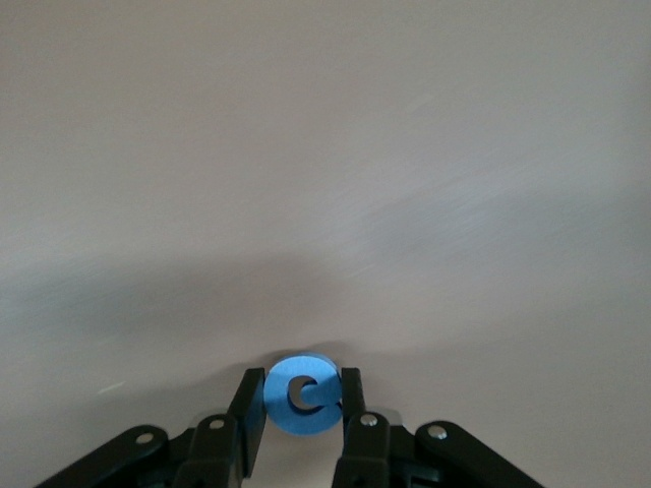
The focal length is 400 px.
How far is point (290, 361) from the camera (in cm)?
16.3
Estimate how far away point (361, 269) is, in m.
0.176
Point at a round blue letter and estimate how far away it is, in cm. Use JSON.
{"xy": [302, 394], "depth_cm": 16.3}
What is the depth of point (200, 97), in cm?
17.4
